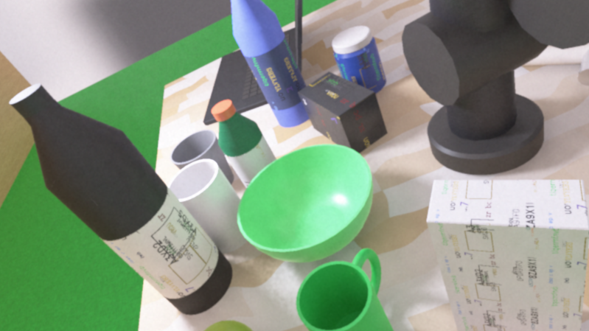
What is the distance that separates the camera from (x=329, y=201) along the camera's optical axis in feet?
1.803

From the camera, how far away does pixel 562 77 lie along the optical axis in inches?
22.11

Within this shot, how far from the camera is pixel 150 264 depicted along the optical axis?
0.437 m

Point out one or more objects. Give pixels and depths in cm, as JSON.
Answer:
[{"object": "jar", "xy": [359, 58], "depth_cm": 65.6}, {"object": "bottle", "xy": [242, 142], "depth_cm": 54.1}, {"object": "mug", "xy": [210, 203], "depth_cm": 50.6}]

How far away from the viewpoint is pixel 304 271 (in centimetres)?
48.8

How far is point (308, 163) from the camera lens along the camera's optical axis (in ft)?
1.835

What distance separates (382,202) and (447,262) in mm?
220

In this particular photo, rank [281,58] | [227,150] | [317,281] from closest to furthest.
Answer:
[317,281], [227,150], [281,58]

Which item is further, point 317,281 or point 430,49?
point 430,49

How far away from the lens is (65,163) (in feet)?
1.176

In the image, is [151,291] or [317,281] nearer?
[317,281]

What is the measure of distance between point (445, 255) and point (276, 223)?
0.920 feet

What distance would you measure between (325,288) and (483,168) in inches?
9.59

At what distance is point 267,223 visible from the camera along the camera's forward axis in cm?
53.6

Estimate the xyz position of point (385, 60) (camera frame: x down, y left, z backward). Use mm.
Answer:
(-203, -177, -779)

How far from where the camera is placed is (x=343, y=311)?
1.367 feet

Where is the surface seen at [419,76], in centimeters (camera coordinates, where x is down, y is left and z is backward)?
(-10.6, -14.8, -47.7)

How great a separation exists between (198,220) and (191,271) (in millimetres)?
75
